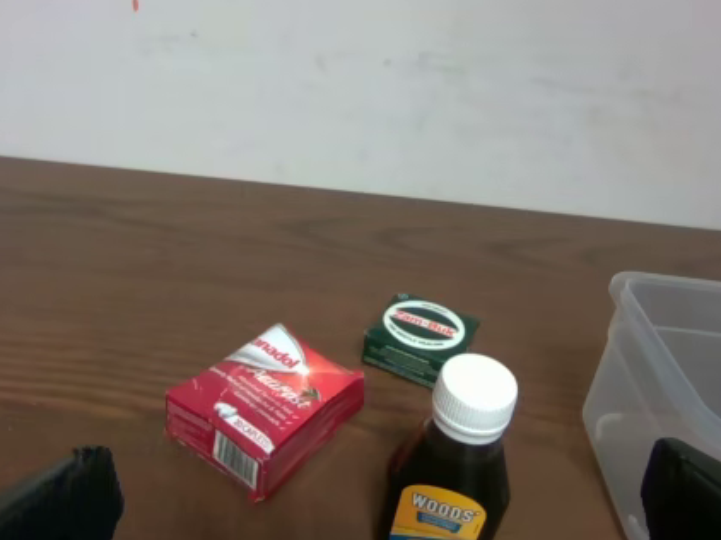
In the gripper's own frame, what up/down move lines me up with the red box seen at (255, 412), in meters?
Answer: You'd move 0.113m down.
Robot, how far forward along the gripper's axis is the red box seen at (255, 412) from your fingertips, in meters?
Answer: About 0.150m.
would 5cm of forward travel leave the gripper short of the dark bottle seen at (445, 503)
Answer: yep
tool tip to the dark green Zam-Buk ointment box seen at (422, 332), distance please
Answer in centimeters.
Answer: My estimate: 27.9cm.
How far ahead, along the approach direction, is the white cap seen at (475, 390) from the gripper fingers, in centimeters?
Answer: About 9.4cm.
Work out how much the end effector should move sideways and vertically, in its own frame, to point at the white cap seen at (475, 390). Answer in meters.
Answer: Go 0.040m right and 0.056m down.
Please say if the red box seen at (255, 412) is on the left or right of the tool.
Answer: For the red box seen at (255, 412), it's left.
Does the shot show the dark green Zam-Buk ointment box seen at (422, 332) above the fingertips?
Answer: Yep.
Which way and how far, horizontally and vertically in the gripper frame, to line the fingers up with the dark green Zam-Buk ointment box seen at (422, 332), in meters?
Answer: You'd move 0.036m right and 0.126m down.
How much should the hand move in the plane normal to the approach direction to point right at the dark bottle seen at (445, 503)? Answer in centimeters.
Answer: You'd move 3.1cm right and 10.8cm down.
